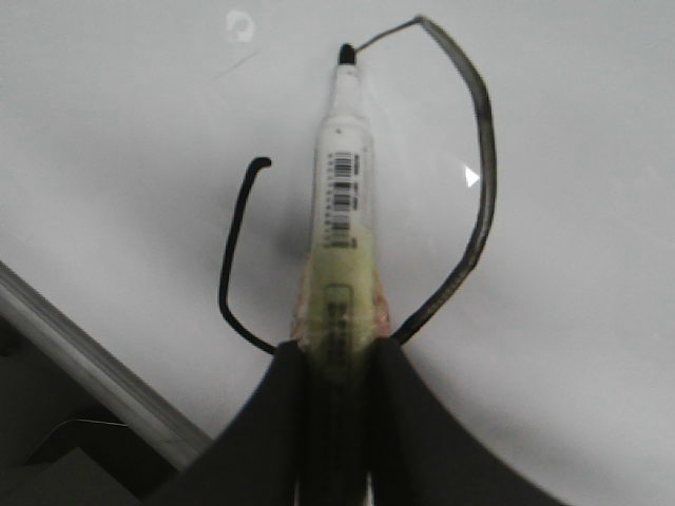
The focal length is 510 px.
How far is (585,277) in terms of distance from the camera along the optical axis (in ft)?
0.440

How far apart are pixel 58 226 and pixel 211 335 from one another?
72 mm

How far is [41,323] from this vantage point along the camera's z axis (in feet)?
0.686

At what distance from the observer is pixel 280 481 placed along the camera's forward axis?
66mm

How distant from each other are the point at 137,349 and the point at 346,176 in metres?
0.123

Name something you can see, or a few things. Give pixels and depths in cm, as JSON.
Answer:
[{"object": "marker", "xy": [343, 179], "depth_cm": 12.2}]

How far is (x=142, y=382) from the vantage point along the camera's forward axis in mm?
202

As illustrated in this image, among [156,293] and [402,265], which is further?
[156,293]

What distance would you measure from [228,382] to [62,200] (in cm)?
9.0

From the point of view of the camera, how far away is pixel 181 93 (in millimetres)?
160

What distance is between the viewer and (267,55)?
5.81 inches

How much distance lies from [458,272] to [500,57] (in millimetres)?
57

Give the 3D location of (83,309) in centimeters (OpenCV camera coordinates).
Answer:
(-10.0, 2.6, 20.2)

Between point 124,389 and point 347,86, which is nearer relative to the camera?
point 347,86

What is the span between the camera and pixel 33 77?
7.03 inches

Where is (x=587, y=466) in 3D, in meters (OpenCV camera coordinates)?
(0.070, 0.064, 0.148)

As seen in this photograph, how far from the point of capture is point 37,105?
0.181m

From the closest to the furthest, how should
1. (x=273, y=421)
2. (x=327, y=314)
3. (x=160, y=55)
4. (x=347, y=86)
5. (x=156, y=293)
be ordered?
(x=273, y=421)
(x=327, y=314)
(x=347, y=86)
(x=160, y=55)
(x=156, y=293)
